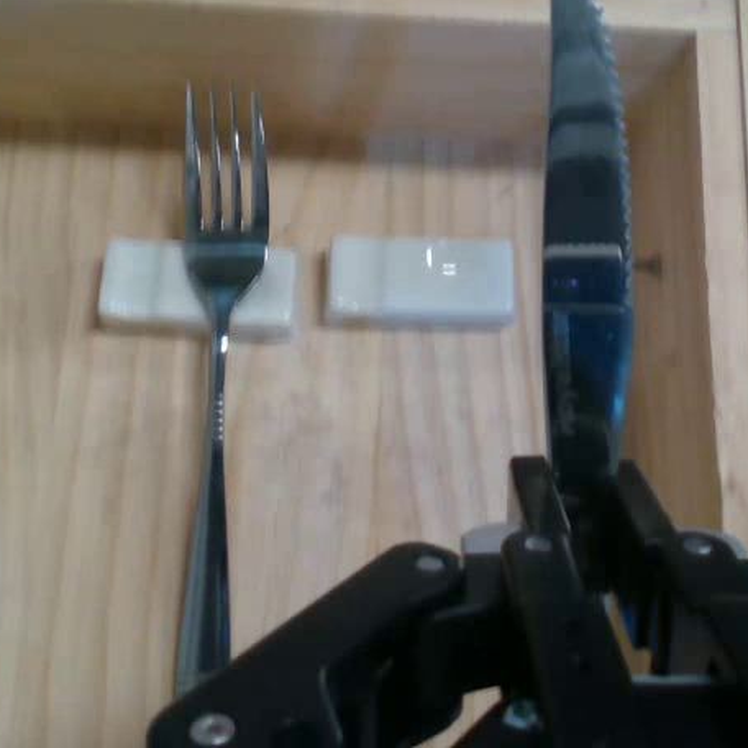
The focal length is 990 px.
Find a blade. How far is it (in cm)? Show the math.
Location: (586, 292)
Opposite edges: (545, 221), (629, 221)
Apparent span = 629 − 545 = 84 px
Actual span ≈ 1.4 cm
Distance from the camera = focal length × actual span ÷ apparent span = 990 × 1.4 ÷ 84 = 16.5 cm
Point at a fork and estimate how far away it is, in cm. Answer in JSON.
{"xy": [225, 251], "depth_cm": 38.0}
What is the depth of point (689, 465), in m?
0.331
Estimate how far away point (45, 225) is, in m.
0.403
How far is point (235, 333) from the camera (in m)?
0.390
